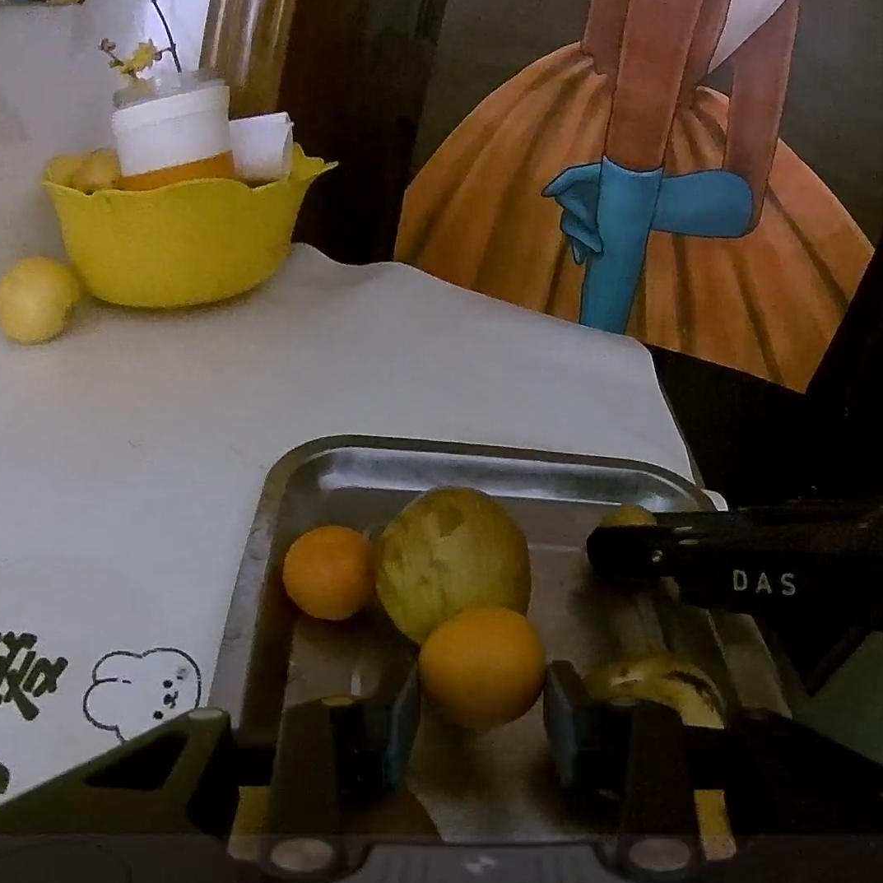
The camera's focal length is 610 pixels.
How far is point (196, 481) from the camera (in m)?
0.250
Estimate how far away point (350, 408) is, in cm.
31.7
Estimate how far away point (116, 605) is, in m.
0.192
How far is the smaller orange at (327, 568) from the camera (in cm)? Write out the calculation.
Real size ~ 3.3 cm
Opposite edges: (327, 525), (327, 620)
Apparent size = 620 - 525 = 95 px
Distance = focal length * real size / apparent size = 610 * 3.3 / 95 = 21.2 cm
